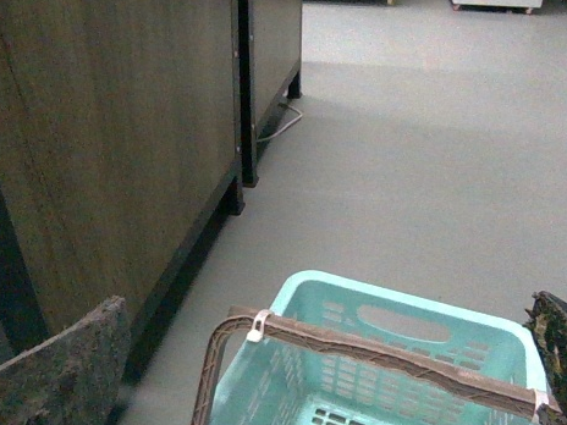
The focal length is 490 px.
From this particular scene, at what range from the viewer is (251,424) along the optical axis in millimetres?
510

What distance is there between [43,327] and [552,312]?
42.5 cm

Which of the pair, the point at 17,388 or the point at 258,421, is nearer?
the point at 17,388

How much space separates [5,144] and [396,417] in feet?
1.79

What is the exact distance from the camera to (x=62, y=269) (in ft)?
1.47

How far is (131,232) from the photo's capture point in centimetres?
58.8

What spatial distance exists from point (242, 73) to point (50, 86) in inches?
25.41

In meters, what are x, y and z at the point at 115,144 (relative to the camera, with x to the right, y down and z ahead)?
(-0.183, -0.074, 0.525)

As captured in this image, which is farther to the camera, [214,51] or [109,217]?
[214,51]

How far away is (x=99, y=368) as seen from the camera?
85 millimetres

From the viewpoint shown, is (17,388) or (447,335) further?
(447,335)

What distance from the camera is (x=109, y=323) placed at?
87 millimetres

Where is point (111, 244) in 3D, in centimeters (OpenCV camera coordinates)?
(-19.1, 3.6, 54.0)

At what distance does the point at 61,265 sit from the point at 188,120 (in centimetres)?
36.4

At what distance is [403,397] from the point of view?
2.003ft

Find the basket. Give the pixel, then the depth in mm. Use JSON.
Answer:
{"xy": [375, 397], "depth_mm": 627}

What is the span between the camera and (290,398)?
62.1 cm

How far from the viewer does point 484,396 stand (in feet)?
1.13
